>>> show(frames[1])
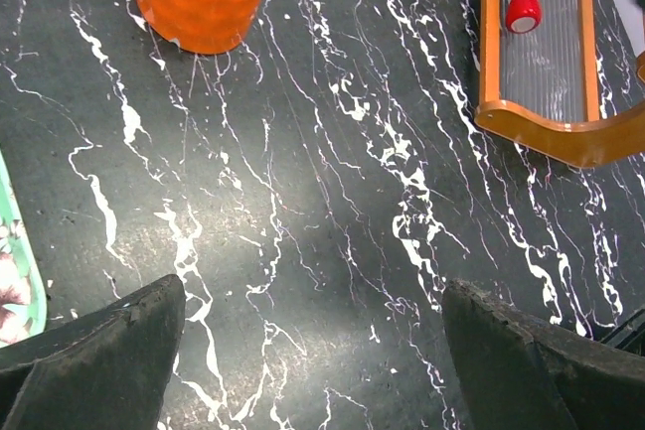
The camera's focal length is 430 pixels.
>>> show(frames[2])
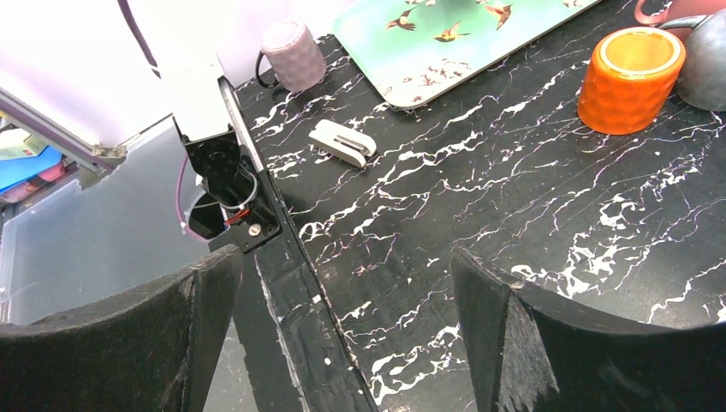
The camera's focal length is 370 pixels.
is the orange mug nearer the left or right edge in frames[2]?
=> right
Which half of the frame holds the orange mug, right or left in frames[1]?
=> left
